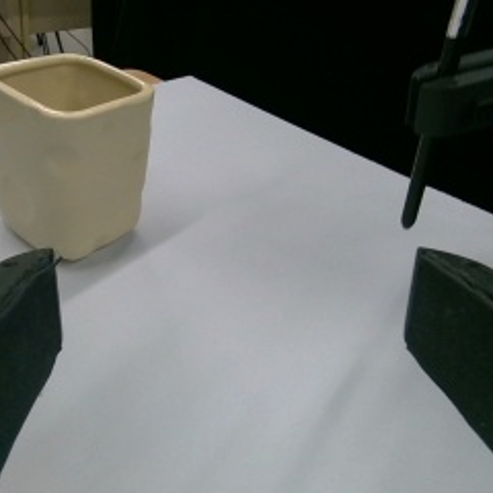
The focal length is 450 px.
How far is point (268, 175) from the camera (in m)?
0.43
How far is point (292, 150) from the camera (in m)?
0.49
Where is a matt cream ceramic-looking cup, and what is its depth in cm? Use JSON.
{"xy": [50, 208], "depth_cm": 26.1}
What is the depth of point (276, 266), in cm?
33.0
